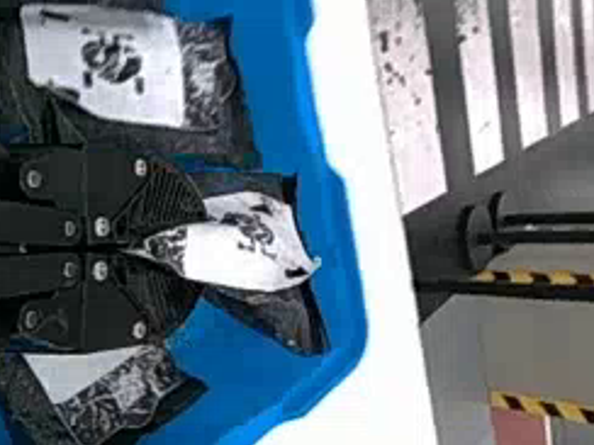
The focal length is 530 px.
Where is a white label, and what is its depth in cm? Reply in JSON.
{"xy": [103, 52], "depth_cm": 22.9}
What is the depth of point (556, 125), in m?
3.674
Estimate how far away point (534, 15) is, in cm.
314.7
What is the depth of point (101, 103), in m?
0.229
